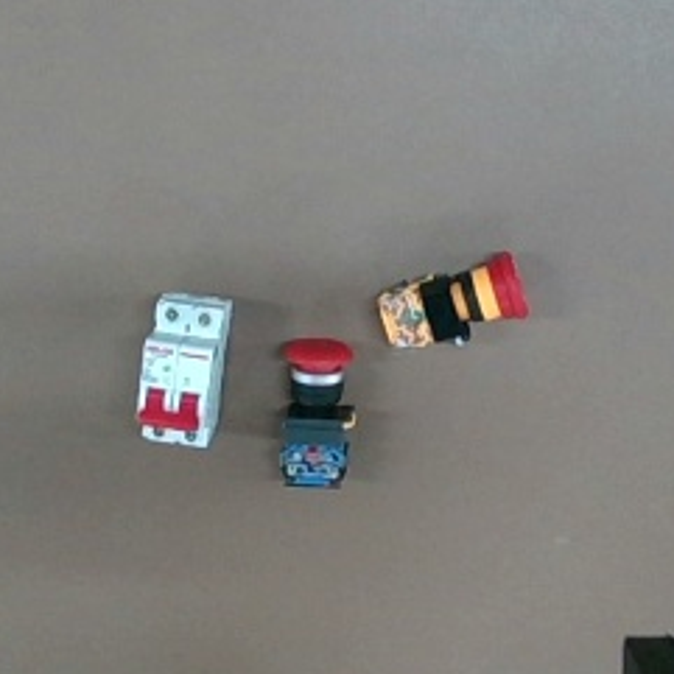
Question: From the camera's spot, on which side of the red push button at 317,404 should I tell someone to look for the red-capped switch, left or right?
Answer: right

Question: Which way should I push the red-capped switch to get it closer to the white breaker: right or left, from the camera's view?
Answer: left

